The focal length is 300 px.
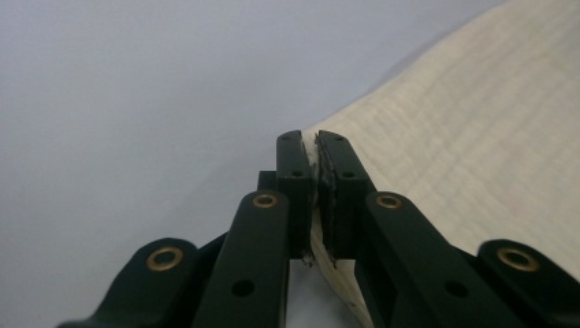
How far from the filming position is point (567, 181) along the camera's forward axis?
12.7 centimetres

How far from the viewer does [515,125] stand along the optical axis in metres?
0.142

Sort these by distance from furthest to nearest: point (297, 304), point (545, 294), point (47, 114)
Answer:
point (47, 114) → point (297, 304) → point (545, 294)

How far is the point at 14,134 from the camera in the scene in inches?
4.72

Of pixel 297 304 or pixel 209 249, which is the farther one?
pixel 297 304

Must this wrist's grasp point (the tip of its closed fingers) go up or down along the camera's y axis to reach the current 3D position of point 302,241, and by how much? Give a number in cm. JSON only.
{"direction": "down", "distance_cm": 2.0}

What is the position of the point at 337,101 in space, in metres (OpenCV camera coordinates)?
(0.022, -0.029, 0.139)

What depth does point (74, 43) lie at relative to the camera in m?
0.144

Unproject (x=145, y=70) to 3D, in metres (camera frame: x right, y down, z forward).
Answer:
(-0.068, -0.044, 0.140)

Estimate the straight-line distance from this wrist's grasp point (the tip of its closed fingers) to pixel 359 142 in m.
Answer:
0.020

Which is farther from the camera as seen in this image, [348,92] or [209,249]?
[348,92]

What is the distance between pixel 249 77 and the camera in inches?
5.58

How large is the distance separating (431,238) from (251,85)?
0.106 metres

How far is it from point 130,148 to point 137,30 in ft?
0.227

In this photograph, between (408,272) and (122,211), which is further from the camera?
(122,211)

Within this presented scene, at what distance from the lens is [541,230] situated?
4.34 inches

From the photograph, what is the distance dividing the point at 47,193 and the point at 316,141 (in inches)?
4.04

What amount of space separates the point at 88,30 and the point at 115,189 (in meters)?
0.091

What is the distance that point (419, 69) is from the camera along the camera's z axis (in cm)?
14.5

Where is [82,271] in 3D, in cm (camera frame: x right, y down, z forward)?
(-7.0, 3.6, 10.0)

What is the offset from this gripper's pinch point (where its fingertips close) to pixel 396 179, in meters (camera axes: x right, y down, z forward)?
(0.031, 0.004, 0.002)

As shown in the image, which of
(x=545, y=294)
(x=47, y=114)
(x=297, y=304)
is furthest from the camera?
(x=47, y=114)

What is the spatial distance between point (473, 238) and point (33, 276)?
150mm

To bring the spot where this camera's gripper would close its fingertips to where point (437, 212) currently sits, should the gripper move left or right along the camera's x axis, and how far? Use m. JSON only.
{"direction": "right", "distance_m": 0.044}

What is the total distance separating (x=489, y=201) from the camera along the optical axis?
11.3 centimetres

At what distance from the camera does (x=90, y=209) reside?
10.9 cm

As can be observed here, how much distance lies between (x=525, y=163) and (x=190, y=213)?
0.142 meters
